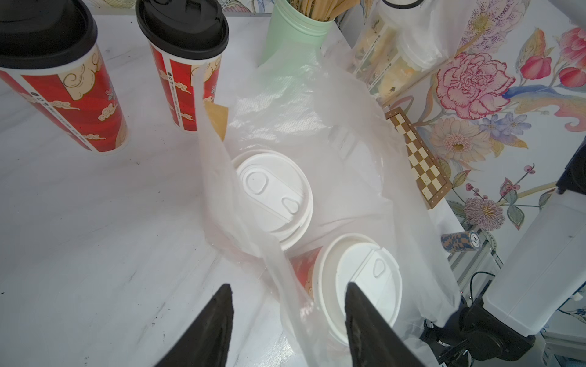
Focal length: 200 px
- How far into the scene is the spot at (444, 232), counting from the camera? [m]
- around 0.506 metres
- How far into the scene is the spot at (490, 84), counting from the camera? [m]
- around 0.465 metres
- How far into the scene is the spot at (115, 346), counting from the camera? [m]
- around 0.235 metres
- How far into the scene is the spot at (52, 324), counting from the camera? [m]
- around 0.223 metres
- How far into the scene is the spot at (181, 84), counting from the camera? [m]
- around 0.246 metres
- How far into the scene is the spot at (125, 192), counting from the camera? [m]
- around 0.289 metres
